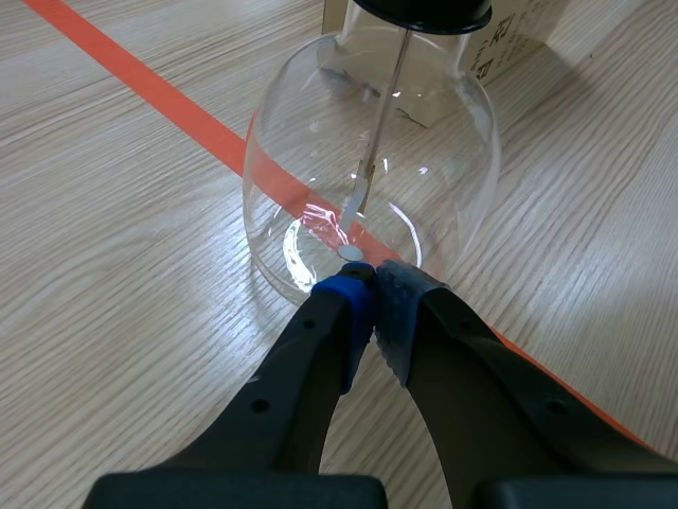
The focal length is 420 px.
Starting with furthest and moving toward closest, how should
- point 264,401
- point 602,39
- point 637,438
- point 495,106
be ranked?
point 602,39
point 495,106
point 637,438
point 264,401

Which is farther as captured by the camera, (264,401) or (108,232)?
(108,232)

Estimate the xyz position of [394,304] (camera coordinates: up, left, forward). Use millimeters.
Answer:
(-11, -14, 112)

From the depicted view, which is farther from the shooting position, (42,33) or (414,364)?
(42,33)

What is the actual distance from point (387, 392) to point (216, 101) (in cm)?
19.1

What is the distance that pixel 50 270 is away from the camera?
0.175m

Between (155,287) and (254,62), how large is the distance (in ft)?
0.567

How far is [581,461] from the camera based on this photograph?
5.5cm

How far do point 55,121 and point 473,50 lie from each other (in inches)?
9.10

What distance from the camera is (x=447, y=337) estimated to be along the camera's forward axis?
8.8 cm

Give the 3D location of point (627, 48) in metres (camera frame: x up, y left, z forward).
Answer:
(0.186, -0.246, 0.355)

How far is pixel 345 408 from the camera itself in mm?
162

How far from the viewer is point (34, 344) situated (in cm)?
15.8

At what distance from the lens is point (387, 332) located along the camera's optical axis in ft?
0.389

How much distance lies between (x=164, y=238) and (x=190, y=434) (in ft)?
0.290

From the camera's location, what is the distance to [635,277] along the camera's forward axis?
21.8 cm

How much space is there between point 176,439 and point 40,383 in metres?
0.055

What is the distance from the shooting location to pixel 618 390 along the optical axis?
0.181 m

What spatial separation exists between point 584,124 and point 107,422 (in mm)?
326

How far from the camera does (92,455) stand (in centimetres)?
14.2

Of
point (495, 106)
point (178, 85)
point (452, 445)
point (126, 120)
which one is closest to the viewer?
point (452, 445)

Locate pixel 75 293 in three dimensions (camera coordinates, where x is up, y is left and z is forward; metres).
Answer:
(-0.012, 0.111, 0.171)

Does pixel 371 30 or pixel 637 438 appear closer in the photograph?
pixel 371 30
